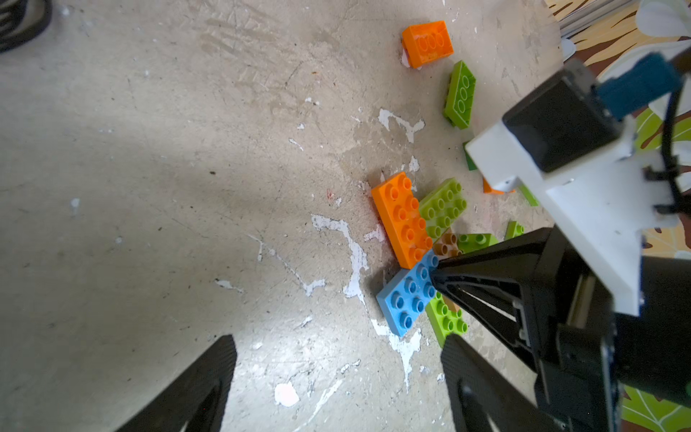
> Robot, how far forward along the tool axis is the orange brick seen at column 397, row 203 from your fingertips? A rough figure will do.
about 10 cm
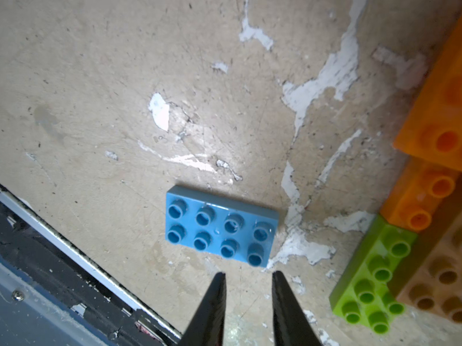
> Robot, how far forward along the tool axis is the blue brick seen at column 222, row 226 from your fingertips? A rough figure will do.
about 2 cm
